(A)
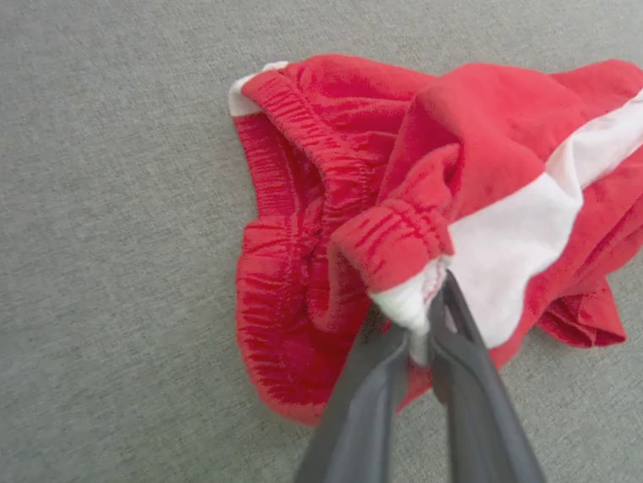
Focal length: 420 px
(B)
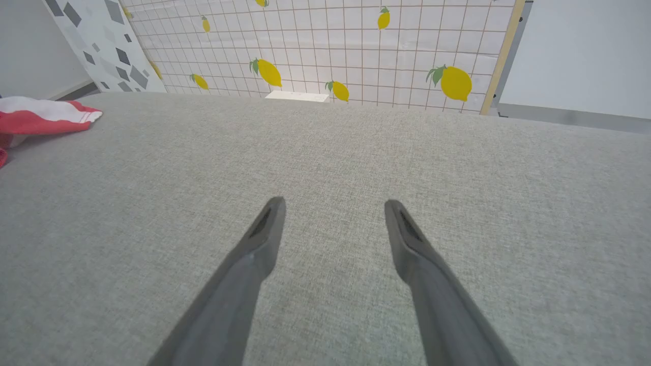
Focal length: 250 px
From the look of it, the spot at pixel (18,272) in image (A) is 0.154 m from the camera.
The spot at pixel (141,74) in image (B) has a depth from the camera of 1.088 m.
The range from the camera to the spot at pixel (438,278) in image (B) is 0.071 m.
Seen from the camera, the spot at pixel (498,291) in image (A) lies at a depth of 0.101 m.
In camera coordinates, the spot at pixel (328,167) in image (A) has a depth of 0.155 m.
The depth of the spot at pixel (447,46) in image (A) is 0.231 m.
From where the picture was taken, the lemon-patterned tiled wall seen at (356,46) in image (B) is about 0.696 m away.
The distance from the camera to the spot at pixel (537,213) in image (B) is 0.150 m.
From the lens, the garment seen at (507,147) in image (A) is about 0.109 m away.
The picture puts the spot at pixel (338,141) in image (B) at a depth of 0.228 m.
